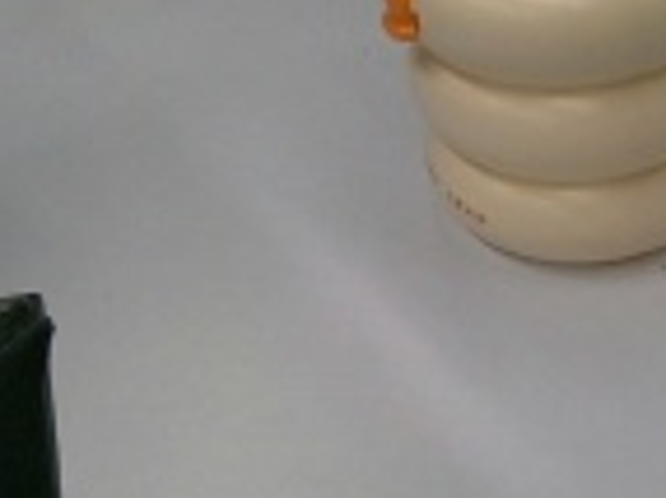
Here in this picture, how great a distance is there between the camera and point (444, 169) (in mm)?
305

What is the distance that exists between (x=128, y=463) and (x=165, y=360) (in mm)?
37

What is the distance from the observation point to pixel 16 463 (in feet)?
0.28

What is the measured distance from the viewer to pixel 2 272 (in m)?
0.37

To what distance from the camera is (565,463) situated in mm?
257

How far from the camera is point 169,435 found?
0.972 ft

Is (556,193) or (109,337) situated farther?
(109,337)

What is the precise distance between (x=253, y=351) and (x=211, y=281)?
0.121ft

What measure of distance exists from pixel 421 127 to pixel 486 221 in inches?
3.22

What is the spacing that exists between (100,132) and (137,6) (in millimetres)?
94

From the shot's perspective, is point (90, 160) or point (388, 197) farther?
point (90, 160)

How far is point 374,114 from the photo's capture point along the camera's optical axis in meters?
0.38

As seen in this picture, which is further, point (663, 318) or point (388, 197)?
point (388, 197)

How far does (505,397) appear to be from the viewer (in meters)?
0.28

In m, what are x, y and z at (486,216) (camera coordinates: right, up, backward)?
(0.046, 0.010, -0.297)

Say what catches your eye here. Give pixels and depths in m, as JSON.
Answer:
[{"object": "cup", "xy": [584, 44], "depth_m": 0.244}]

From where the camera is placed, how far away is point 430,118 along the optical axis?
0.29 metres

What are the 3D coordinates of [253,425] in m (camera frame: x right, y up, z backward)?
(-0.022, -0.050, -0.291)
